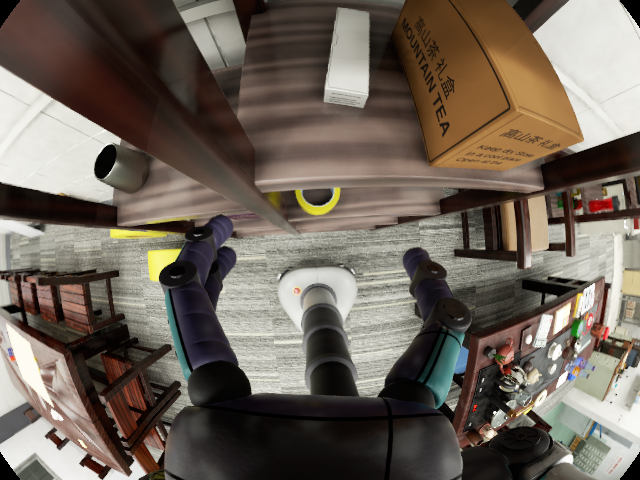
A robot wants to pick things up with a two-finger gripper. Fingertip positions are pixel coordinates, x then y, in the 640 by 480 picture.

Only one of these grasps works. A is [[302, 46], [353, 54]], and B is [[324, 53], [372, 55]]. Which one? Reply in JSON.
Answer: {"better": "B", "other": "finger_hits_object"}

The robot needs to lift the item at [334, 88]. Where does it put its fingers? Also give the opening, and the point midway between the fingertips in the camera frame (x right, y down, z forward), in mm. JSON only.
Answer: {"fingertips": [[322, 50], [374, 58]], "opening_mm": 66, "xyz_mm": [36, -231, 220]}

